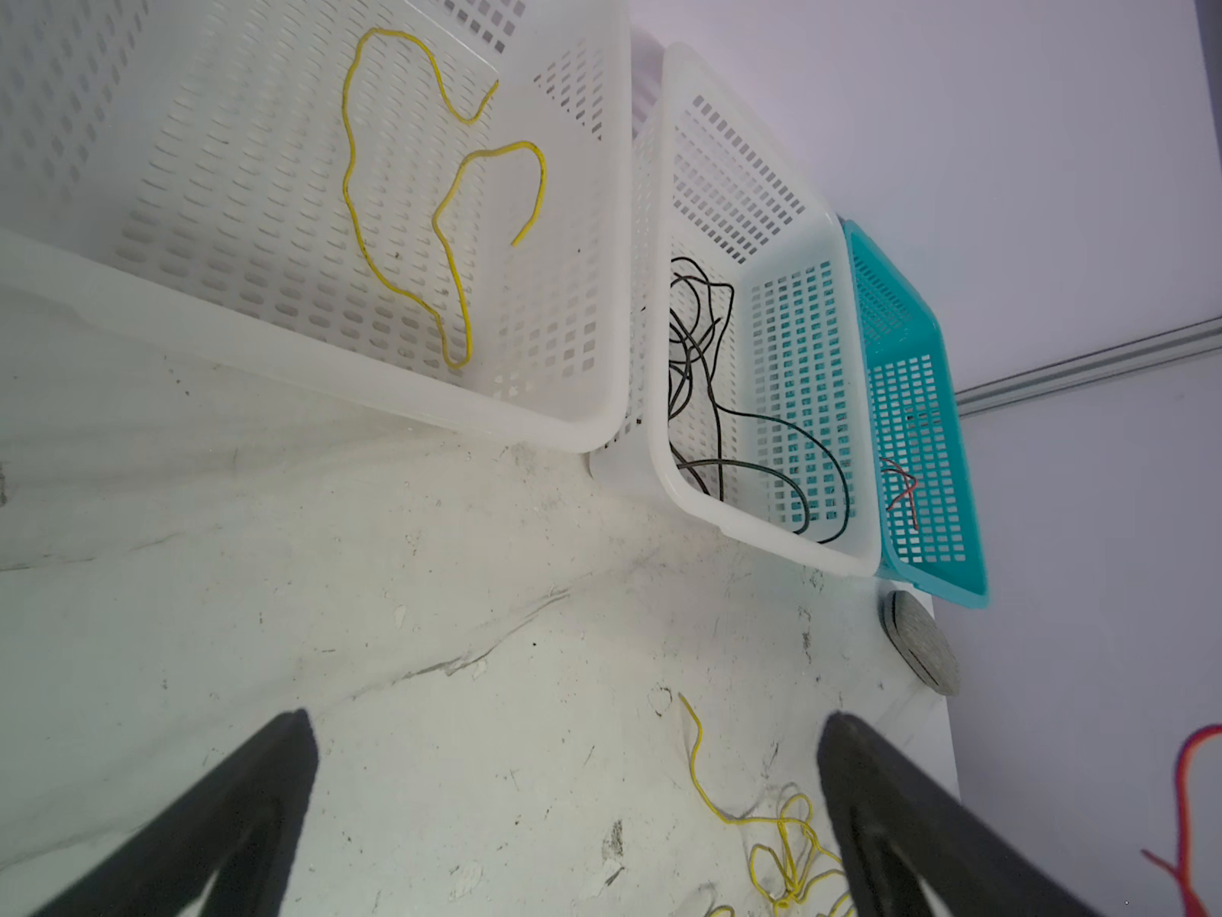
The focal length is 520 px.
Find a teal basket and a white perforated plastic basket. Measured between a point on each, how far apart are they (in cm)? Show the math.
Teal basket: at (929, 520), depth ≈ 61.3 cm
White perforated plastic basket: at (79, 138), depth ≈ 21.1 cm
Gap across the image ≈ 65.7 cm
Depth gap = 61.3 − 21.1 = 40.2 cm
Total distance = √(gap across the image² + depth gap²) = √(65.7² + 40.2²) = 77.0 cm
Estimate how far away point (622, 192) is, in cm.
29.8
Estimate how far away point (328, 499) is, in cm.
26.5
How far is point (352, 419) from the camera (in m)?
0.281
